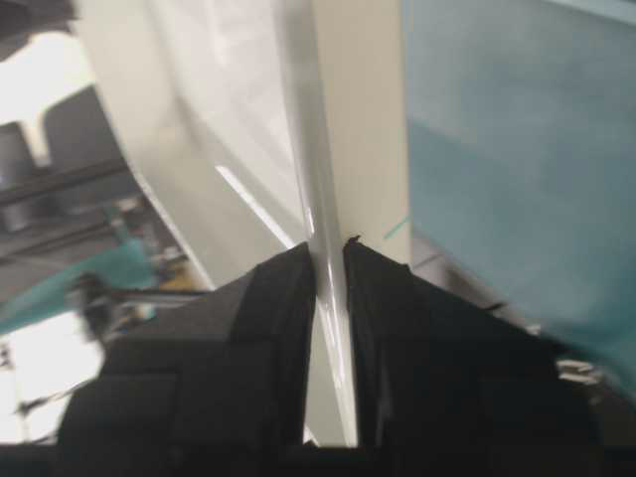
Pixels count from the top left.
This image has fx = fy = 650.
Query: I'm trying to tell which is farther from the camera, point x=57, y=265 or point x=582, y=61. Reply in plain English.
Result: Looking at point x=57, y=265 and point x=582, y=61, the one further back is point x=57, y=265.
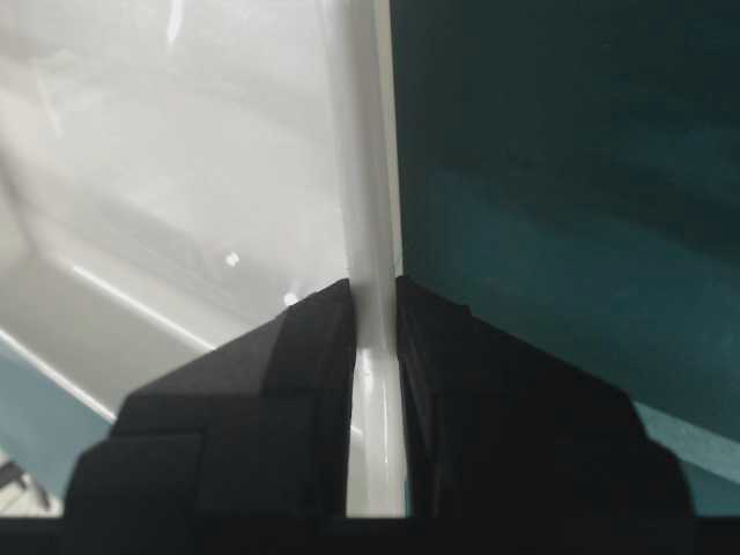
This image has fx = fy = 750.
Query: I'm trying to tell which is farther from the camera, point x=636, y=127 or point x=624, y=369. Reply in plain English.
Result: Looking at point x=636, y=127 and point x=624, y=369, the one further back is point x=624, y=369.
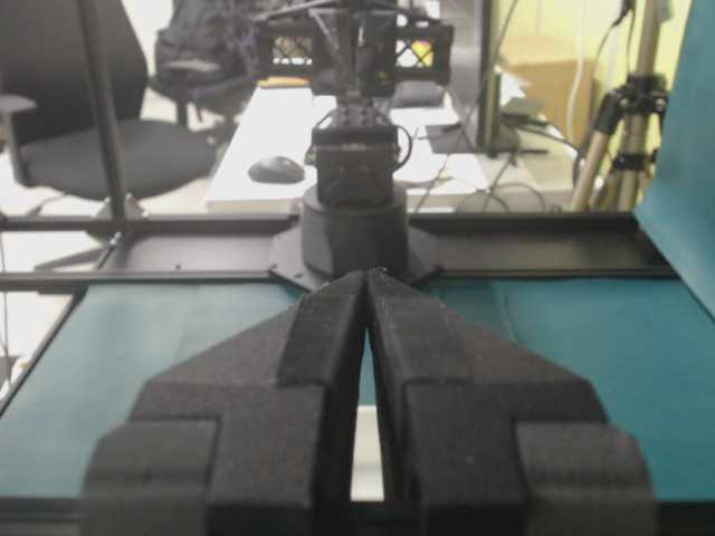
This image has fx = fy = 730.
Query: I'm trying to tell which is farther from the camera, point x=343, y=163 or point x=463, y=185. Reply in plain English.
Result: Looking at point x=343, y=163 and point x=463, y=185, the one further back is point x=463, y=185.
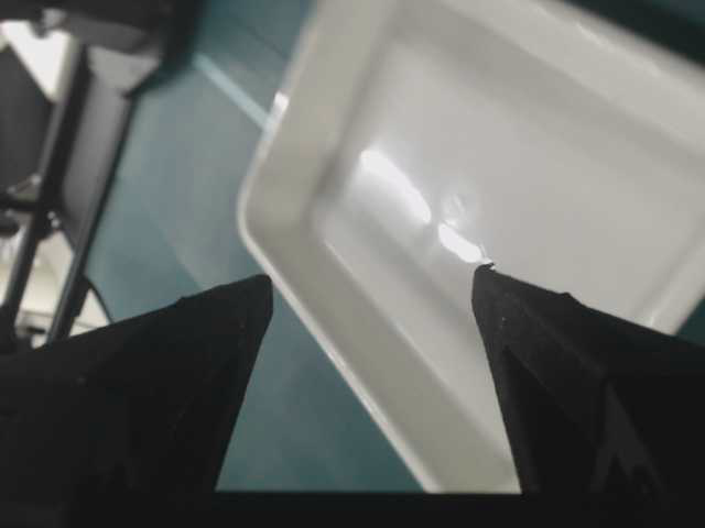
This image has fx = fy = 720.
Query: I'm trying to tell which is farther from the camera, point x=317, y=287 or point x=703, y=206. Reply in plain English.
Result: Looking at point x=317, y=287 and point x=703, y=206, the one further back is point x=317, y=287.
